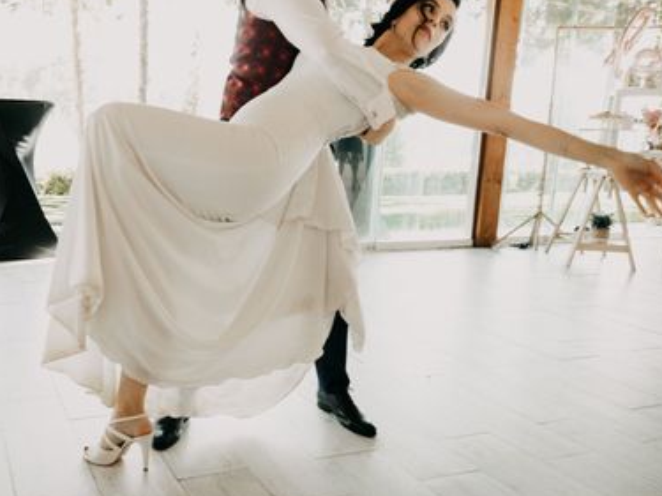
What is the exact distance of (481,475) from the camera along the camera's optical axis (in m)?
1.80

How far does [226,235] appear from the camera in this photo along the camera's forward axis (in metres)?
1.58

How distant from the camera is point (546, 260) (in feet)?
16.5

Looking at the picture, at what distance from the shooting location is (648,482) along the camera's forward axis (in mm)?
1836

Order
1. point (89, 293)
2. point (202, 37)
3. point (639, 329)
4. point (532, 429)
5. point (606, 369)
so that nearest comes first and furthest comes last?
point (89, 293) → point (532, 429) → point (606, 369) → point (639, 329) → point (202, 37)

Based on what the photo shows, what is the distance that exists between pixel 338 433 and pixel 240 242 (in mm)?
725

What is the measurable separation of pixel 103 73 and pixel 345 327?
368 cm

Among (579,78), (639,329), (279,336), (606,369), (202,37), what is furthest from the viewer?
(579,78)

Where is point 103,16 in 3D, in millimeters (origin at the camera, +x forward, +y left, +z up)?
(4864, 1806, 1830)

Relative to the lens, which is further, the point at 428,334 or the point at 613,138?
the point at 613,138

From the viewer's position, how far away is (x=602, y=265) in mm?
4978

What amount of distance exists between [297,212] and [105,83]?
3.77 m

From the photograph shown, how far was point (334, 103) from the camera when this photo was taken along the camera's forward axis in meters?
1.50

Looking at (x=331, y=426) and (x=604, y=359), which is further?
(x=604, y=359)

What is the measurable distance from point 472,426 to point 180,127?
134 centimetres

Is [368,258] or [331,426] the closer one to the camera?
[331,426]

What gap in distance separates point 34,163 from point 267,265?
2.88 metres

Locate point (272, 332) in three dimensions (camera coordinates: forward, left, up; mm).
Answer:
(1769, 160, -225)

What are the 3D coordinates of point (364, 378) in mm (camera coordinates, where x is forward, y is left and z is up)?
(2447, -120, -475)

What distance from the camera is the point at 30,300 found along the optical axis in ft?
10.5

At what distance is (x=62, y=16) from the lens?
4769 mm

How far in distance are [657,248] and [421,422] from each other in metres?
4.68

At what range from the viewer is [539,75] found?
18.3 ft
